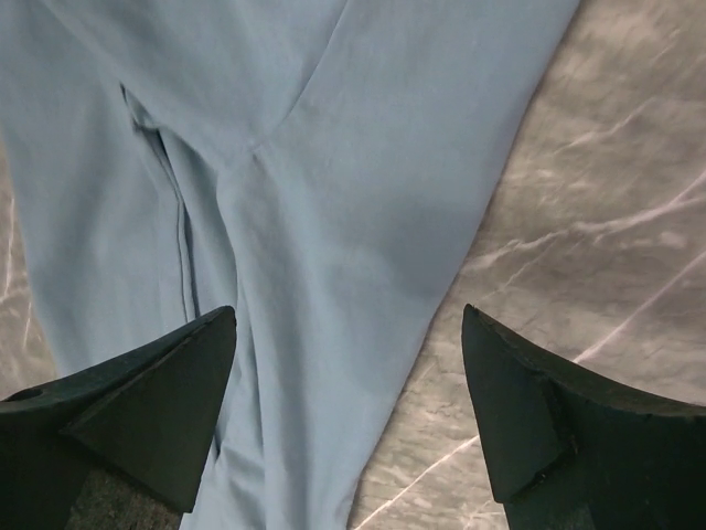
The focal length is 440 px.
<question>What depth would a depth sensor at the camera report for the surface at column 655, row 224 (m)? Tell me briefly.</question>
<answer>0.158 m.</answer>
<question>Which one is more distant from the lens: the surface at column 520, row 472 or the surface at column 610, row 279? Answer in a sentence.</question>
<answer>It would be the surface at column 610, row 279.</answer>
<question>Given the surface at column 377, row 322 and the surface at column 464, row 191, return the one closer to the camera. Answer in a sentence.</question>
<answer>It's the surface at column 464, row 191.</answer>
